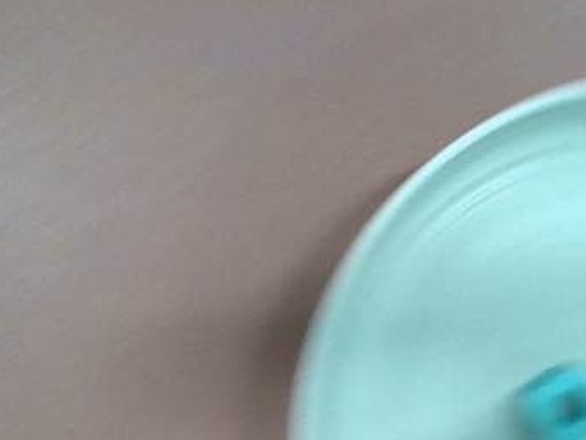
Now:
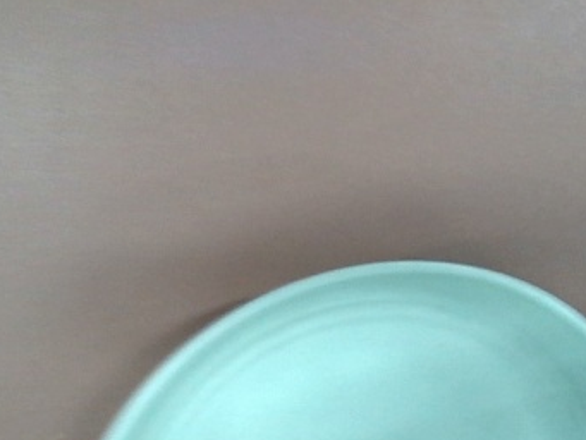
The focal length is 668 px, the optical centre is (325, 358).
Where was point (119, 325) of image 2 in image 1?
[320, 182]
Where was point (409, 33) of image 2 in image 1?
out of view
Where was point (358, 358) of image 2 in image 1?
[567, 202]
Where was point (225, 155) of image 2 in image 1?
out of view
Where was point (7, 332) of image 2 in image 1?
[212, 194]
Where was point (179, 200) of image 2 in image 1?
[374, 48]
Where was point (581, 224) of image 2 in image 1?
out of view
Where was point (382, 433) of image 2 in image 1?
out of view
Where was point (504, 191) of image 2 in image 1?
out of view
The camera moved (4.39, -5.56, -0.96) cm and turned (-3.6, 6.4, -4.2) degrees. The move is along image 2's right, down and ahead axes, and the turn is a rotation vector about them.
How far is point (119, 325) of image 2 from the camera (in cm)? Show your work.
In image 1: (320, 182)
Lens distortion: small
Corrected for the turn = (320, 182) rotated by (3.6, -6.4, 4.2) degrees = (259, 132)
Parallax in y = 132 − 325 = -193 px
Pixels from centre = 132 − 358 = -226 px
Depth = (focal length × move down − pixels from centre × move ahead) / parallax = (668 × (-5.56) − (-226) × (-0.96)) / (-193) = (-3714.08 − 216.96) / (-193) = -3931.04 / (-193) = 20.4 cm
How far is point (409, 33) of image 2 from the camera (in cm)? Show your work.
In image 1: out of view, so can't triangulate
Depth by eye ≈ 20.4 cm
